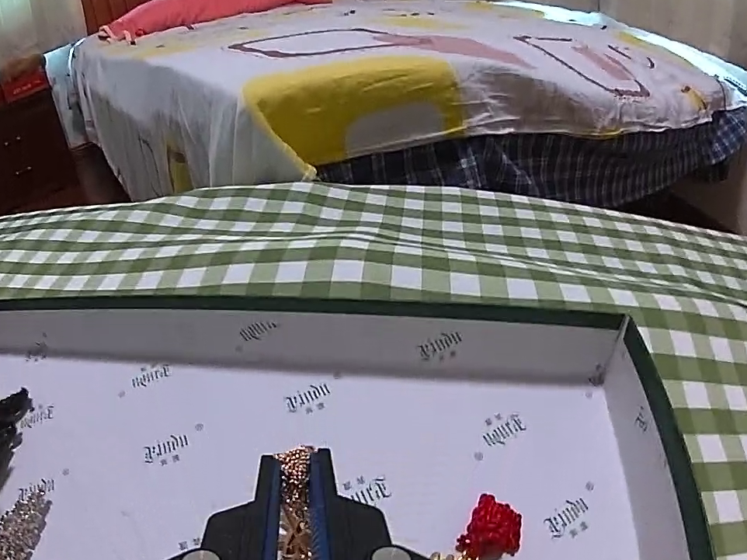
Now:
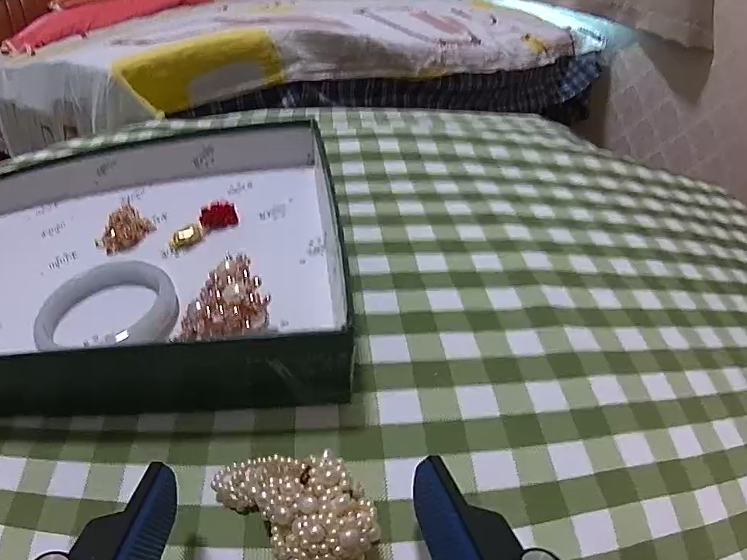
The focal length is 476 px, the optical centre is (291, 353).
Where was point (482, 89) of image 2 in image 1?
[650, 150]
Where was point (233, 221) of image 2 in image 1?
[513, 540]
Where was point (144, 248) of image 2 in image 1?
out of view
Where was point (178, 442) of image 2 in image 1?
out of view
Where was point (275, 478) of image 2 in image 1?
out of view
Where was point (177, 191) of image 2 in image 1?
[388, 402]
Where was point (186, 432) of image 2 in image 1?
out of view
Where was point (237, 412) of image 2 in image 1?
out of view
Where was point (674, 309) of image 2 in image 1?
out of view
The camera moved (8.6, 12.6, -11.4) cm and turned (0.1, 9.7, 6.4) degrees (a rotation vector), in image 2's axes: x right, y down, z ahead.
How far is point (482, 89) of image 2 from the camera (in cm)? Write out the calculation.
Match in image 1: (650, 150)
Lens distortion: too large to triangulate
Depth by eye ~ 81.9 cm
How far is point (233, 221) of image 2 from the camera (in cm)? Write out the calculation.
Match in image 1: (513, 540)
Lens distortion: too large to triangulate
Depth by eye ~ 25.6 cm
